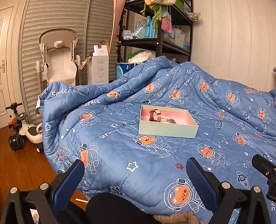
Q1. Please tell me the depth of the brown-strapped wristwatch at (153, 114) as seen from the camera.
A1. around 48.7 centimetres

Q2. quick q: point (120, 84) under 40 centimetres from the cam?
A2. no

Q3. in the picture how much farther away point (103, 60) is than the blue space-bear quilt at (140, 169)
A3. around 52.4 centimetres

Q4. Out of point (197, 171) and point (46, 45), which one is the farther away?
A4. point (46, 45)

Q5. From where the camera is, is point (53, 56) the more distant one compared to point (134, 106)?
A5. yes

Q6. Find the depth of point (150, 52).
A6. around 105.1 centimetres

